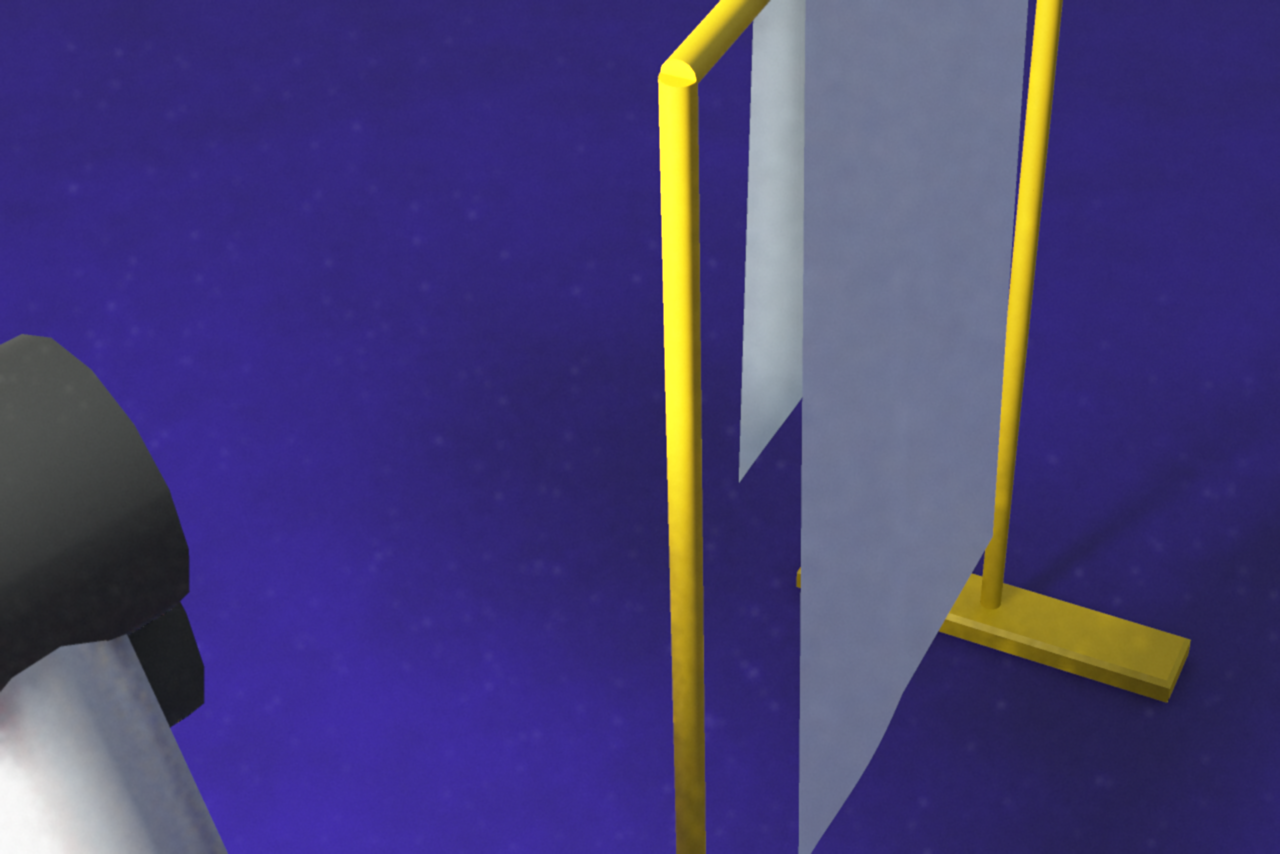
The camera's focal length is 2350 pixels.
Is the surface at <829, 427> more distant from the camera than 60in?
No
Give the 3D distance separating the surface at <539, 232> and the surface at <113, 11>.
About 13.7in
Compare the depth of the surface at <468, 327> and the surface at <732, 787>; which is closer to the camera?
The surface at <732, 787>
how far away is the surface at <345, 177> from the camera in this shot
About 48.9in
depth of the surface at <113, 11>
About 54.4in
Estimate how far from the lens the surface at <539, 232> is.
About 47.2in
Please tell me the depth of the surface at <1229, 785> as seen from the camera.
About 35.6in
